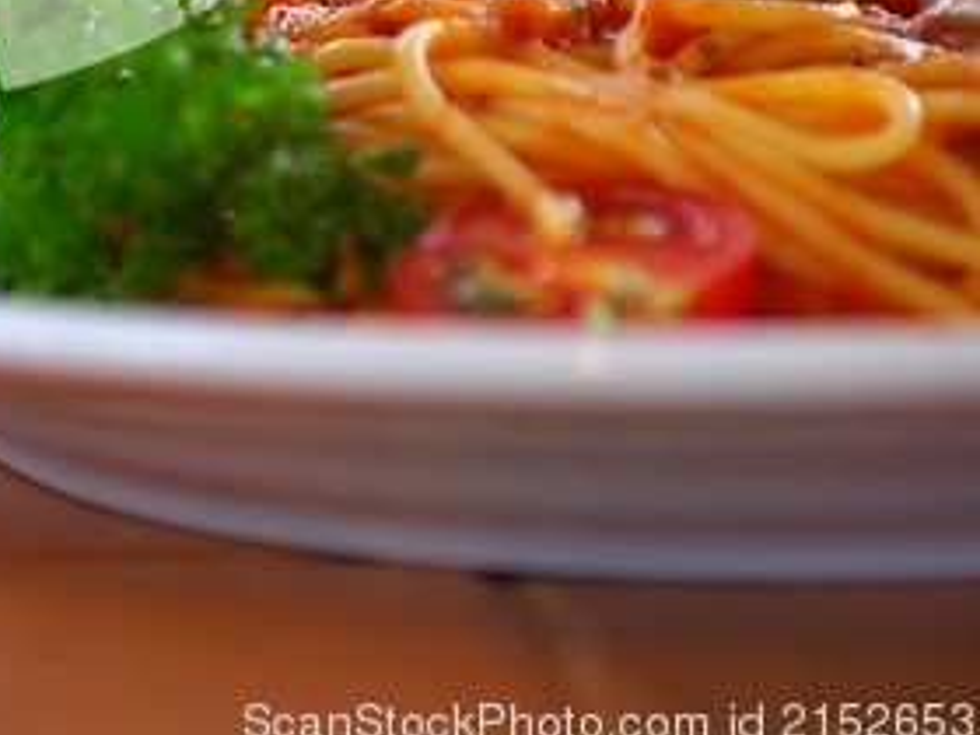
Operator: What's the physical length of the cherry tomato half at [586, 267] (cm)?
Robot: 3.3 cm
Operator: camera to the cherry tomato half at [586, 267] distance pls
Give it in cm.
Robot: 47.7 cm
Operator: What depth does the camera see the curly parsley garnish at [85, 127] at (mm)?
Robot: 493 mm
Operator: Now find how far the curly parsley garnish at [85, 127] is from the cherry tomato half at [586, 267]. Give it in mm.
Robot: 50 mm
